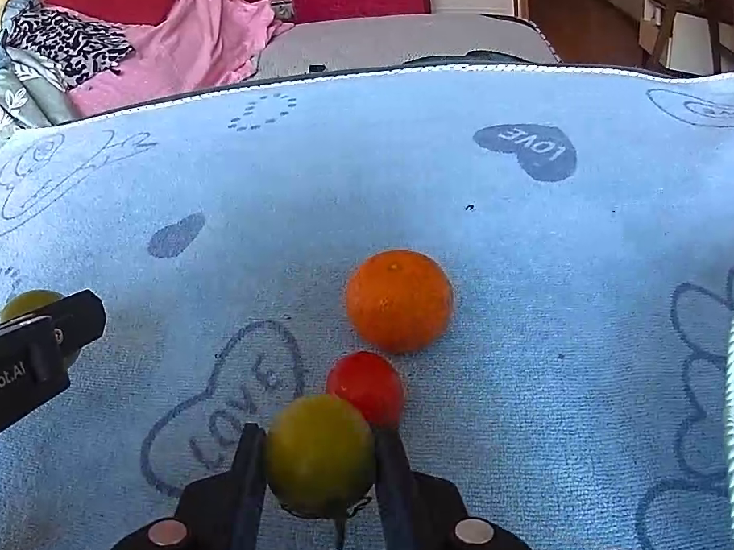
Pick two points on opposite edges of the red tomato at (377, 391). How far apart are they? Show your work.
True span ≈ 2.7 cm
Opposite edges: (336, 360), (402, 410)
Span in the image = sqrt((402 - 336)^2 + (410 - 360)^2) = 83 px
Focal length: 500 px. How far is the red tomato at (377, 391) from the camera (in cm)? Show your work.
Distance = focal length * true span / span in the image = 500 * 2.7 / 83 = 16.3 cm
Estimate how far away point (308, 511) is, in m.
0.108
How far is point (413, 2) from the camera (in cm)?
239.2
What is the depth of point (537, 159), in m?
0.261
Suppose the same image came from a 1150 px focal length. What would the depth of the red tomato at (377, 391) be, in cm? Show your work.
Distance = focal length * true span / span in the image = 1150 * 2.7 / 83 = 37.4 cm
